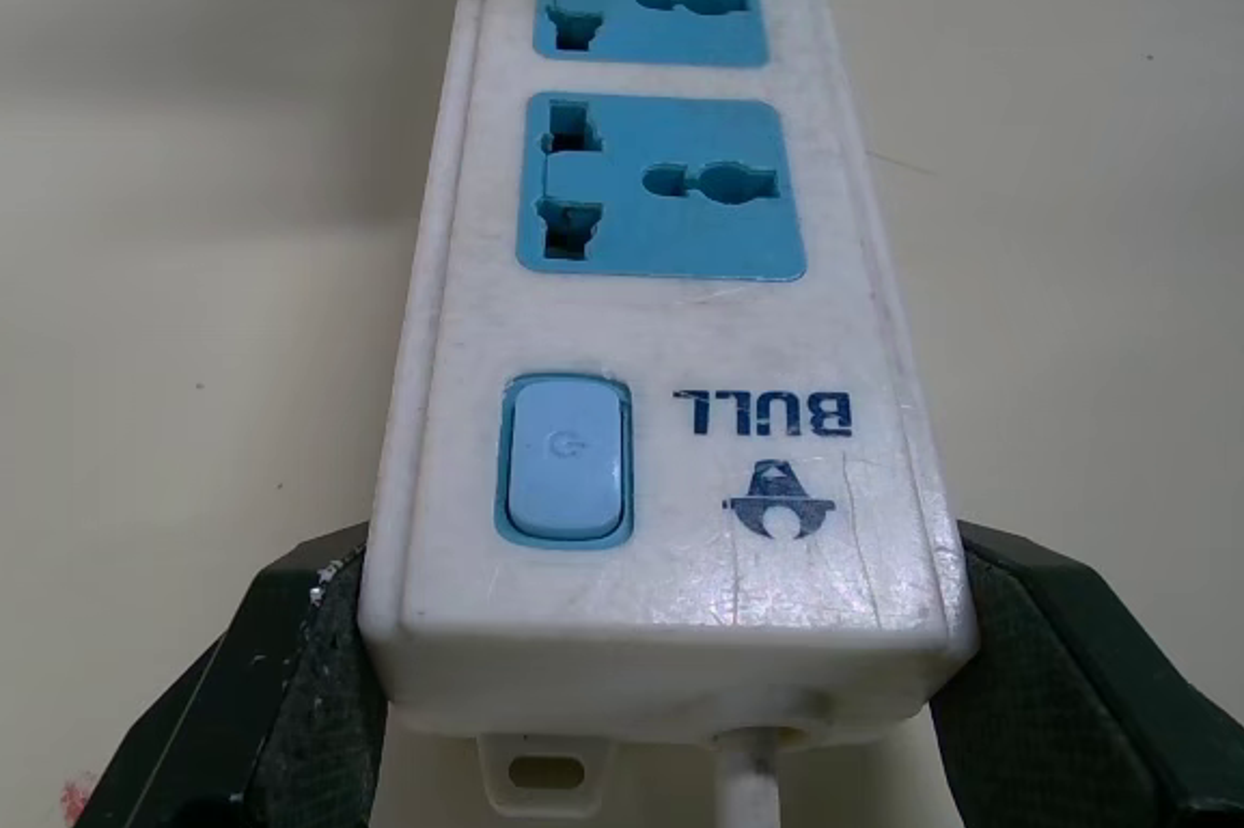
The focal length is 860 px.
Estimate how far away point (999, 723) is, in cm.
7.4
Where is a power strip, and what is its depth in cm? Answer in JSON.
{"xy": [665, 525], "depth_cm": 7.9}
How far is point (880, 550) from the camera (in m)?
0.078
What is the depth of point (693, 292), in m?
0.094
